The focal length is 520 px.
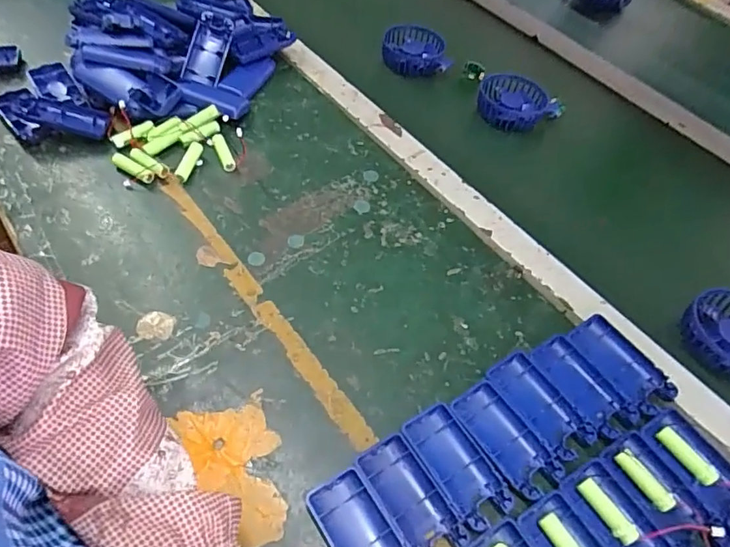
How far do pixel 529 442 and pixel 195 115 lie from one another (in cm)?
49.2

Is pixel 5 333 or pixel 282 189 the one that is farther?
pixel 282 189

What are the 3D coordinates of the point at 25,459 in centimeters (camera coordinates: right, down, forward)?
(-19.0, 10.4, 28.0)

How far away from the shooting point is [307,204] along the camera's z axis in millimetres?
564

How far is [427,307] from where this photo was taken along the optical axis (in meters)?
0.503

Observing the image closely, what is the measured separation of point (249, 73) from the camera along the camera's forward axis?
66.4 cm

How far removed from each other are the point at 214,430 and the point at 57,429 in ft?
0.459

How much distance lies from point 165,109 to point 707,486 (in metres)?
0.651

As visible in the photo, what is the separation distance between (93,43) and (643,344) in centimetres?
67.0

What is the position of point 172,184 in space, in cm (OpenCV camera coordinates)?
(-21.1, -9.7, 55.8)

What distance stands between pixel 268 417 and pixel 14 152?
423 mm

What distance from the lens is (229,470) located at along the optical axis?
39.4 cm

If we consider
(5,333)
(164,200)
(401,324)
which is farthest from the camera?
(164,200)

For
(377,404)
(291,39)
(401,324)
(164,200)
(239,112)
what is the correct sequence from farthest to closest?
(291,39) > (239,112) > (164,200) > (401,324) > (377,404)

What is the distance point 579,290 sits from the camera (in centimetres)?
52.1

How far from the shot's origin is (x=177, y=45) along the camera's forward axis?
66.5cm

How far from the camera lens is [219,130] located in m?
0.604

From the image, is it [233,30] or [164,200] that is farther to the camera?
[233,30]

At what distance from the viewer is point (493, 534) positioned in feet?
1.240

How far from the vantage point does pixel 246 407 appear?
426 millimetres

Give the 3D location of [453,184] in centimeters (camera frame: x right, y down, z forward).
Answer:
(10.1, -10.3, 60.1)

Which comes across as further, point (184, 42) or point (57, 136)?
point (184, 42)

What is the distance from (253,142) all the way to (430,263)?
0.260 metres
